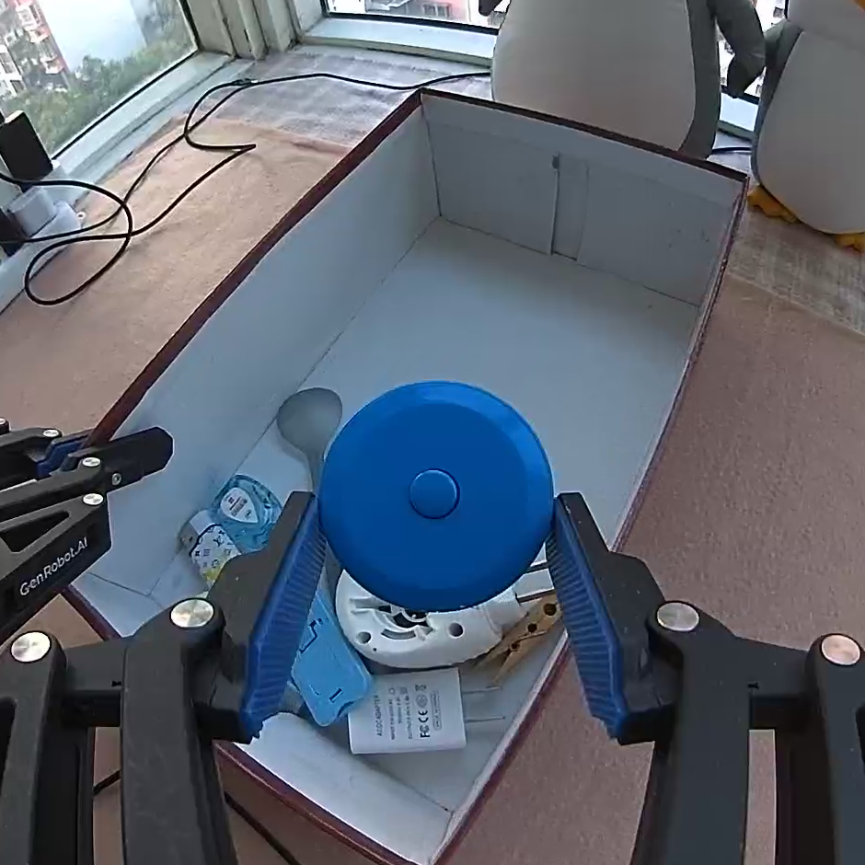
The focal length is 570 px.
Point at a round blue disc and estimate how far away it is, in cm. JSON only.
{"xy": [438, 482], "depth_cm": 11.2}
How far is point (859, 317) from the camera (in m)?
0.304
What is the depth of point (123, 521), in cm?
21.8
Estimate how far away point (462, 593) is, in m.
0.108
